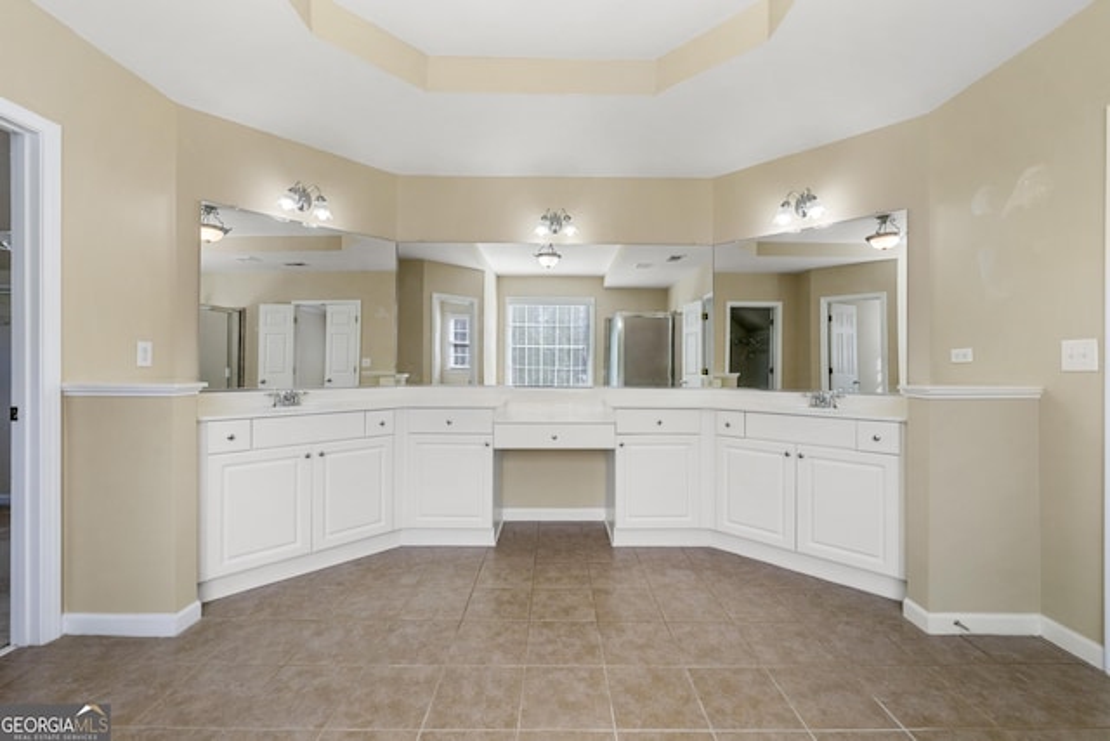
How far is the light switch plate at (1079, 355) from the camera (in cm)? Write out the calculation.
Endpoints: (1060, 355), (1098, 355)
Actual span ≈ 14.7 cm
Span in pixels = 1098 − 1060 = 38 px
Focal length ≈ 520 px
Distance from the camera = focal length × actual span ÷ span in pixels = 520 × 14.7 ÷ 38 = 201.2 cm
